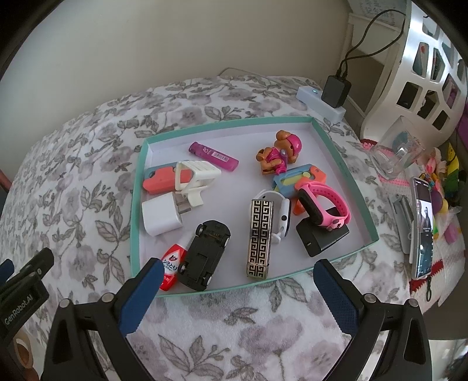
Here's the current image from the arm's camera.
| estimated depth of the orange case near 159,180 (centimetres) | 22.2 |
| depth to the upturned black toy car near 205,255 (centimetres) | 17.4 |
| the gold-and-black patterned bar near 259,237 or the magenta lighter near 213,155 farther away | magenta lighter |
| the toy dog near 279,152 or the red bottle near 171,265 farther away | toy dog |
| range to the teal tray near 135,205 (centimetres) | 20.2 |
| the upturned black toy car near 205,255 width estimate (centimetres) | 3.5 |
